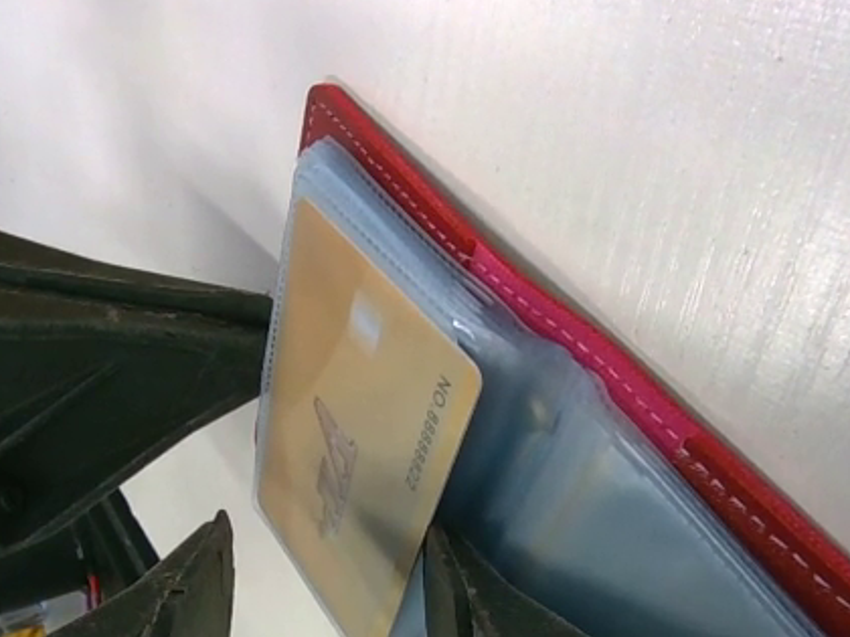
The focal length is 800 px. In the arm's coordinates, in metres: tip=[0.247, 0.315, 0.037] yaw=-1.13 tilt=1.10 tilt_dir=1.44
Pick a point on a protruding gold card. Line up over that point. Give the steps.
Protruding gold card: pixel (355, 441)
Going straight down, the gripper lands at: (370, 527)
Gap right in the picture ≈ -0.003 m
Gap up in the picture ≈ 0.017 m
Picture right, in the arm's axes = (cos(yaw), sin(yaw)) = (cos(-1.13), sin(-1.13)) = (0.427, -0.904)
Picture up, in the arm's axes = (-sin(yaw), cos(yaw)) = (0.904, 0.427)
Move = gap right × picture right + gap up × picture up = -0.003 × (0.427, -0.904) + 0.017 × (0.904, 0.427) = (0.014, 0.010) m
New position = tip + move = (0.247, 0.315) + (0.014, 0.010) = (0.261, 0.325) m
Distance to move = √(0.014² + 0.010²) = 0.017 m
Lined up to begin with (within 0.02 m)? 0.017 < 0.02, so yes
